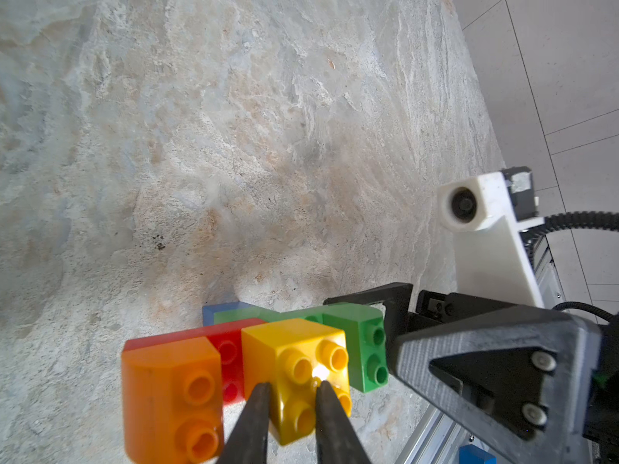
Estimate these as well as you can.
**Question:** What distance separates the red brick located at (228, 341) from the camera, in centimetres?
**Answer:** 10.3 cm

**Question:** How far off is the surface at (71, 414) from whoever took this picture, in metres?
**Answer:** 0.145 m

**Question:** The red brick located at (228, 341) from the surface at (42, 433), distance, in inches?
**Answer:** 5.7 in

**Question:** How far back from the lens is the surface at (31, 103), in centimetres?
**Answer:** 15.4 cm

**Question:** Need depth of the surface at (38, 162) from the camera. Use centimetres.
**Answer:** 15.2 cm

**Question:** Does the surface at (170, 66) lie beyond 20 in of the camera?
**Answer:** no

